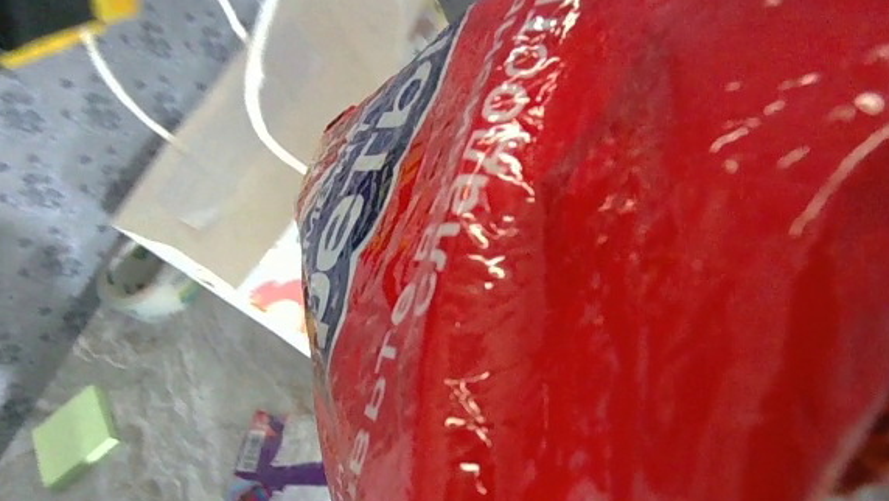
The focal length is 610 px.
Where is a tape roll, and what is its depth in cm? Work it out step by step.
Location: (145, 288)
Edge pixels: (107, 264), (177, 310)
Size in pixels = √((177 - 107)² + (310 - 264)²) = 84 px
Real size ≈ 9.6 cm
Distance from the camera = focal length × real size / size in pixels = 610 × 9.6 / 84 = 69.7 cm
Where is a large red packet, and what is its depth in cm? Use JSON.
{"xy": [634, 241], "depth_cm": 6.1}
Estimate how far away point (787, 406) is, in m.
0.054
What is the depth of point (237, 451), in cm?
56.5
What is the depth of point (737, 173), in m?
0.057
